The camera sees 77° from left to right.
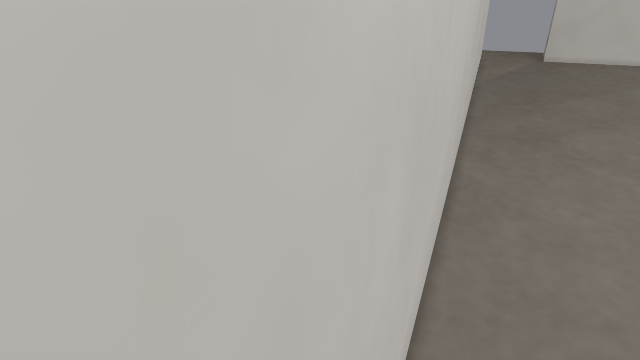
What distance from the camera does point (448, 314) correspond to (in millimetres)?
1029

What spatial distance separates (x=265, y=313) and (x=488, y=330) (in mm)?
966

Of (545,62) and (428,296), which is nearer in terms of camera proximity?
(428,296)

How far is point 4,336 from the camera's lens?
0.239 ft

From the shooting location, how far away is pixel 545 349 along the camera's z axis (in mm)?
930

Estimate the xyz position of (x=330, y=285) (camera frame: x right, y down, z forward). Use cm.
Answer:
(0.7, 6.9, 26.2)

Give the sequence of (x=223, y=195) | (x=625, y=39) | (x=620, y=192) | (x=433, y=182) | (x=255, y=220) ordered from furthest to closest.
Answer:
(x=625, y=39)
(x=620, y=192)
(x=433, y=182)
(x=255, y=220)
(x=223, y=195)

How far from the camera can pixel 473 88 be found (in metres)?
2.582

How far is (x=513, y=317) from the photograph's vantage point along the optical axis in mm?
1012

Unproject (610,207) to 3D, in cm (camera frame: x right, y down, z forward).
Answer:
(101.0, 9.6, 140.0)

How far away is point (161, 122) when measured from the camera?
101mm

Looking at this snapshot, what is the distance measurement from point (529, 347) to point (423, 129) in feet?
2.211

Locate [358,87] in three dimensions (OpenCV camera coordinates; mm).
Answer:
(24, -58, 252)

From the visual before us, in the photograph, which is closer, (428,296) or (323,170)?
(323,170)

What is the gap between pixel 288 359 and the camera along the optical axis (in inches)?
8.31

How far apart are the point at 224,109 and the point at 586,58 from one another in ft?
11.692

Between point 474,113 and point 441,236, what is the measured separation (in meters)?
1.154

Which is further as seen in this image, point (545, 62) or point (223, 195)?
point (545, 62)

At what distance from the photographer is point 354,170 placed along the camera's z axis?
10.75 inches

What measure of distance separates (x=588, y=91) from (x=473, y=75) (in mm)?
788

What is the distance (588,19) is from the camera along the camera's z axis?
9.314 ft

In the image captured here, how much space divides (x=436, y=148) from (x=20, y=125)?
0.808m

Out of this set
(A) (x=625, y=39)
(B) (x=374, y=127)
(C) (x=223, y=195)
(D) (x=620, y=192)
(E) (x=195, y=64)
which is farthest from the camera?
(A) (x=625, y=39)
